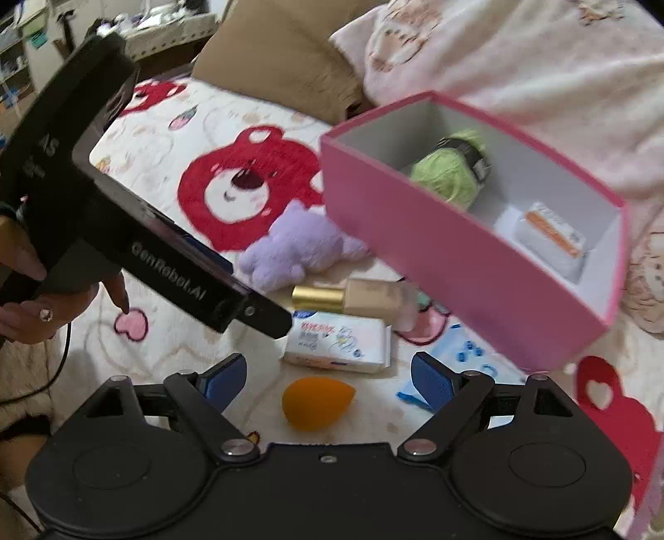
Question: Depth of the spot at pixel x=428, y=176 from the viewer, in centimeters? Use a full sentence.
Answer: From where the picture was taken, the spot at pixel x=428, y=176 is about 29.9 centimeters away.

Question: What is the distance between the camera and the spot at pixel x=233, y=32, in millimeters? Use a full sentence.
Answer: From the lens, the spot at pixel x=233, y=32 is about 533 millimeters away.

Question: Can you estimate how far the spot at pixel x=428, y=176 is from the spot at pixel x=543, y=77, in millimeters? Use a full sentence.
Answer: The real-world distance between the spot at pixel x=543, y=77 and the spot at pixel x=428, y=176 is approximately 216 millimeters.

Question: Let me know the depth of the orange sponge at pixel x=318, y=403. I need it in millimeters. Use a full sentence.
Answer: The orange sponge at pixel x=318, y=403 sits 207 millimeters from the camera.

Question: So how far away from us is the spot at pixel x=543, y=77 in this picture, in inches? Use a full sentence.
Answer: In camera coordinates, the spot at pixel x=543, y=77 has a depth of 9.3 inches.

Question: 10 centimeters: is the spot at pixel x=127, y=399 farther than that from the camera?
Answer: nope

